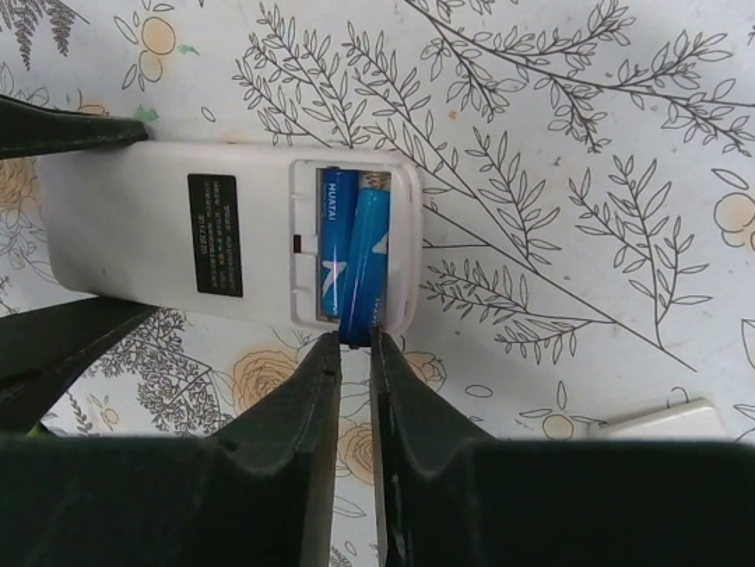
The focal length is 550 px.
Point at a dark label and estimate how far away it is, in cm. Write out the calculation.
Location: (213, 192)
Edge pixels: (211, 175), (219, 294)
Span in pixels = √((219 − 211)² + (294 − 175)²) = 119 px
Actual span ≈ 3.7 cm
Distance from the camera = focal length × actual span / span in pixels = 550 × 3.7 / 119 = 17.1 cm
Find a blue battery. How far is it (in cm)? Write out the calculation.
Location: (337, 184)
Edge pixels: (331, 318), (340, 170)
Span in pixels = √((340 − 331)² + (318 − 170)²) = 148 px
Actual span ≈ 4.3 cm
Distance from the camera = focal length × actual span / span in pixels = 550 × 4.3 / 148 = 16.0 cm
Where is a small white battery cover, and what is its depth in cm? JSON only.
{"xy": [688, 422], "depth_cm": 14.9}
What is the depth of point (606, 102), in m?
0.13
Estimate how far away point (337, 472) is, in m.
0.20
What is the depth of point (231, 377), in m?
0.21
